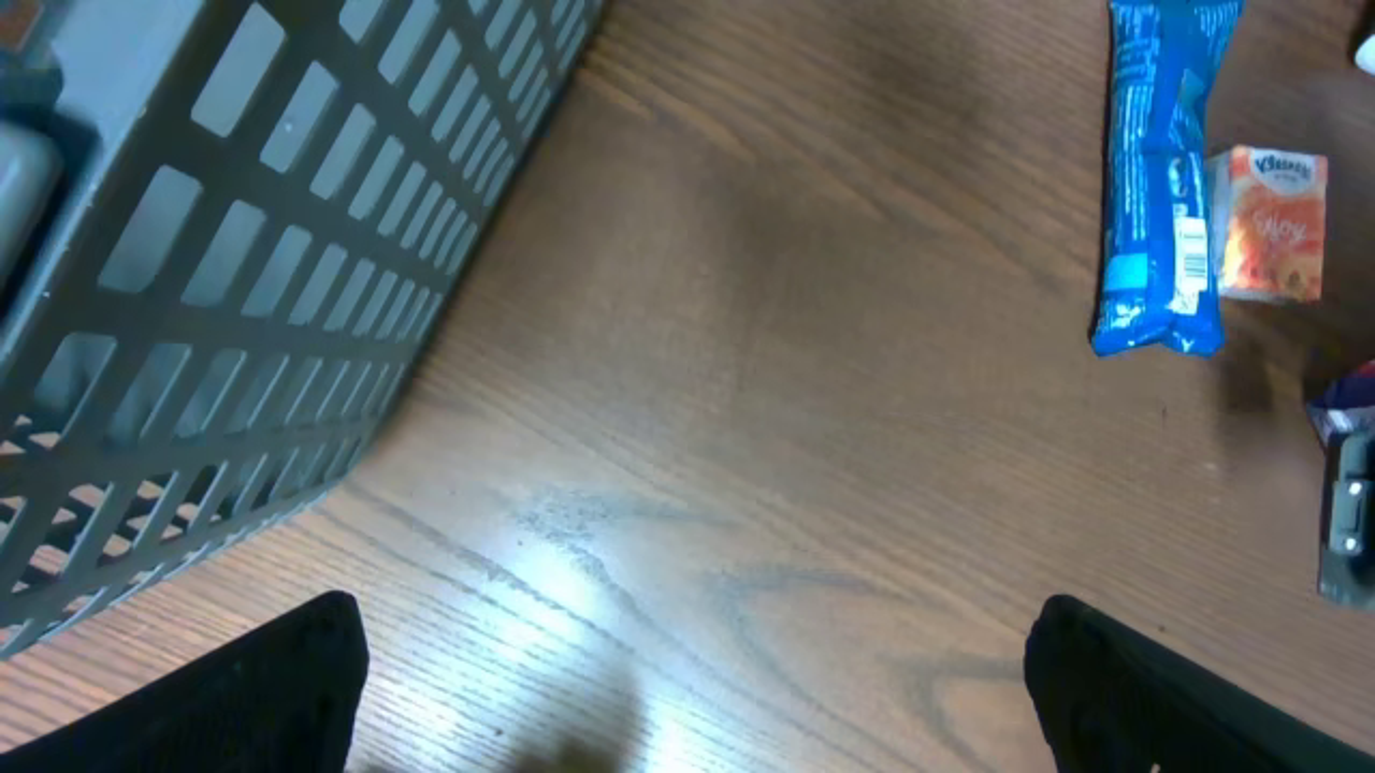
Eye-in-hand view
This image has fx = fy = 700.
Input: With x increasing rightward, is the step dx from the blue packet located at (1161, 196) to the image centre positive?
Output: No
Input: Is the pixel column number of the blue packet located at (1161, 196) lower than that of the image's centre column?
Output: No
